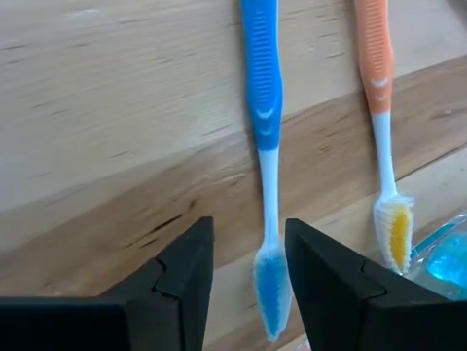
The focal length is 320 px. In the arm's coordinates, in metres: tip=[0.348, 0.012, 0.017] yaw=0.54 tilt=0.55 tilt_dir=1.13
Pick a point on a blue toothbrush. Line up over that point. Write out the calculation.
Blue toothbrush: at (265, 155)
Spot straight below the gripper: (240, 230)
Offset right in the image: about 0.008 m
Offset up in the image: about 0.027 m
Image right, in the arm's axes = (cos(yaw), sin(yaw)) = (cos(0.54), sin(0.54)) = (0.858, 0.514)
Image up, in the arm's axes = (-sin(yaw), cos(yaw)) = (-0.514, 0.858)
Move = offset right * image right + offset up * image up = 0.008 * (0.858, 0.514) + 0.027 * (-0.514, 0.858) = (-0.007, 0.027) m
New position = tip + move = (0.348, 0.012) + (-0.007, 0.027) = (0.341, 0.039) m
Distance to move = sqrt((-0.007)^2 + 0.027^2) = 0.028 m
Lined up before moving (within 0.02 m)? 0.028 >= 0.02, so no
